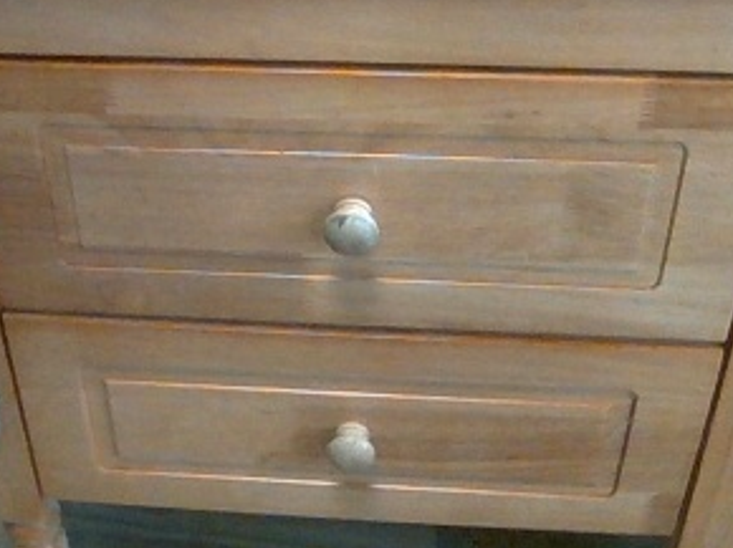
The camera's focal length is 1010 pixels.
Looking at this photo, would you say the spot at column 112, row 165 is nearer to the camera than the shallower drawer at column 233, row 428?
Yep
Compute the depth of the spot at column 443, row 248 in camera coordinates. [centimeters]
Looks like 48.8 centimeters.
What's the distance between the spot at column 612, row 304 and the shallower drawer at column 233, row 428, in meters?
Approximately 0.219 meters.
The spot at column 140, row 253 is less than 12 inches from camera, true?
Nope
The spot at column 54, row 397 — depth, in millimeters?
That's 565 millimeters.
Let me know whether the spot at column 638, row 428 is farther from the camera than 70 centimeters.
Nope
